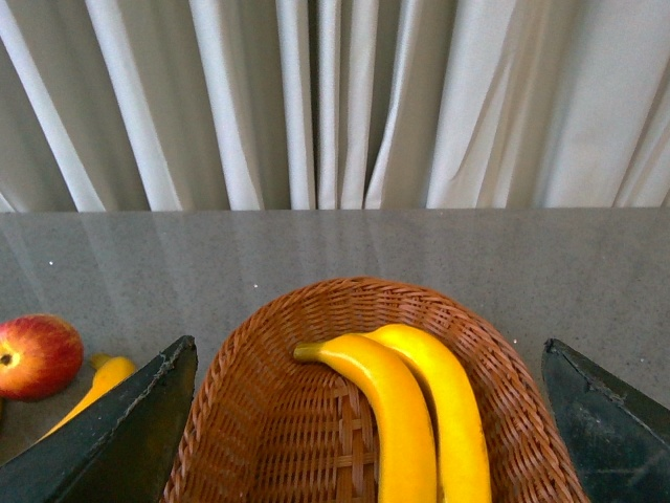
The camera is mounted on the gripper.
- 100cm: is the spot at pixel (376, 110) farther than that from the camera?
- nope
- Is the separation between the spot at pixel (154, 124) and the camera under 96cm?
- yep
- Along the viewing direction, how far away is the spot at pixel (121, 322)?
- ~45.7cm
